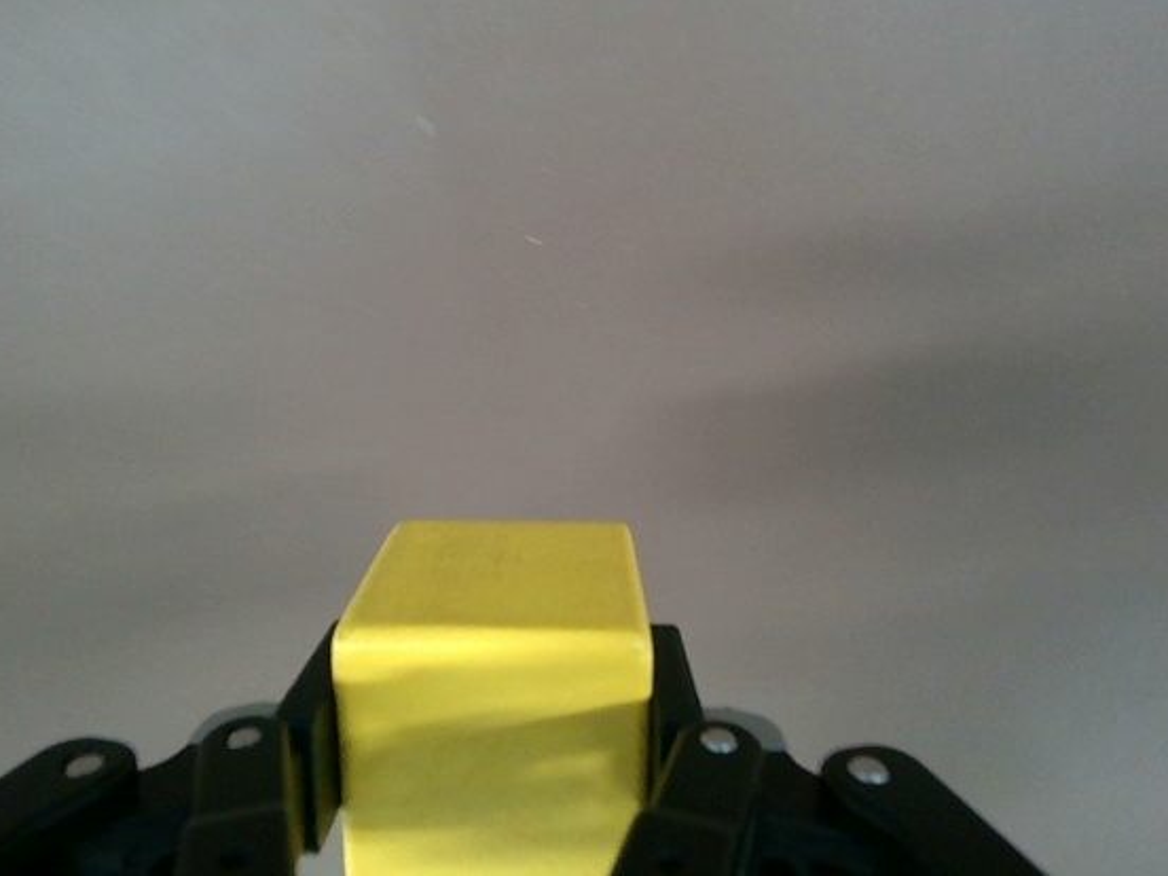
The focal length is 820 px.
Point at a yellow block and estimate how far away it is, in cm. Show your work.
Position in the image: (489, 644)
Endpoints: (337, 699), (648, 699)
Size in the image = 648 - 337 = 311 px
True size ~ 5.0 cm
Depth = focal length * true size / size in the image = 820 * 5.0 / 311 = 13.2 cm
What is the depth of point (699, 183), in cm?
36.5
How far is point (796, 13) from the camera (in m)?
0.345
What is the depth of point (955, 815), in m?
0.098
